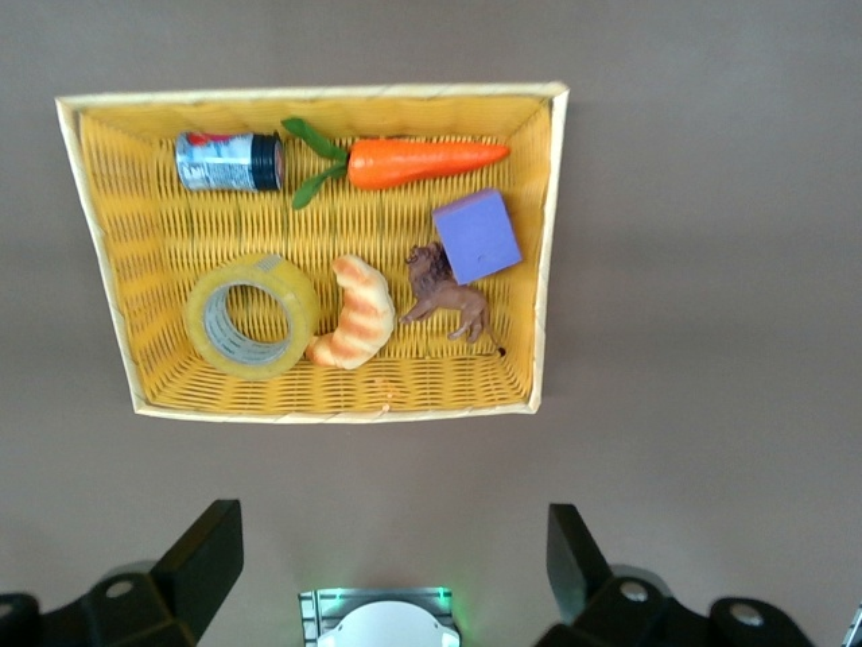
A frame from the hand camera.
[INFO] measured distance the tape at [247, 357] to the yellow basket at [159, 235] (cm): 14.2
[INFO] object width the tape (cm): 11.9
[INFO] the yellow basket width (cm): 38.5
